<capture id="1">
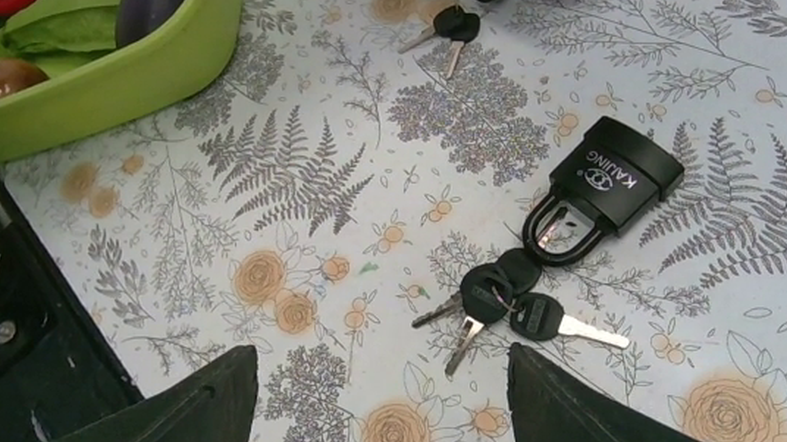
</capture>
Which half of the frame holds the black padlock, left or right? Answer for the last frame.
Right
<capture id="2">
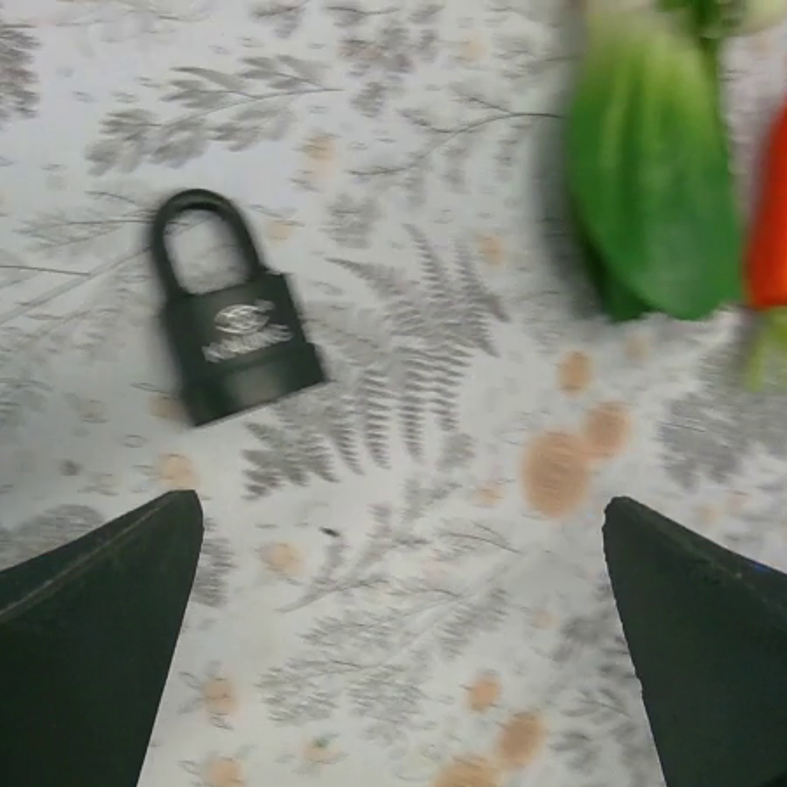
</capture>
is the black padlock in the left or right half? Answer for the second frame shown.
Left
